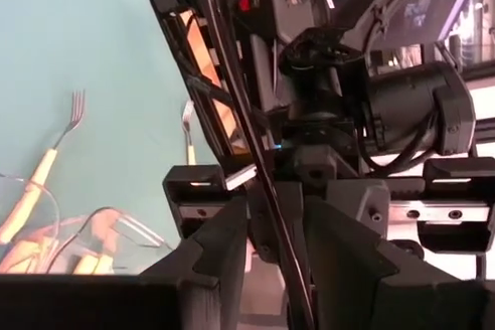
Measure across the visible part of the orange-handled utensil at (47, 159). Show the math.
Real span: about 20.2 cm
Opposite edges: (1, 243), (84, 96)
Apparent span = sqrt((84 - 1)^2 + (243 - 96)^2) = 169 px
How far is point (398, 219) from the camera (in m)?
0.180
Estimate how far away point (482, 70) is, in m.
3.037
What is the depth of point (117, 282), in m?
0.035
